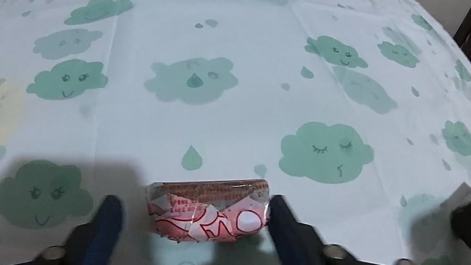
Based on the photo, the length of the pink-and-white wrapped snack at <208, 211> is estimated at 4.9 cm.
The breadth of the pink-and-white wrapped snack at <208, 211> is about 2.5 cm.
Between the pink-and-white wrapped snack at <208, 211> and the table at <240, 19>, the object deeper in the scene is the table.
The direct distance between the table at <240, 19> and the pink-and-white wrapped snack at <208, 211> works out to 19.8 cm.
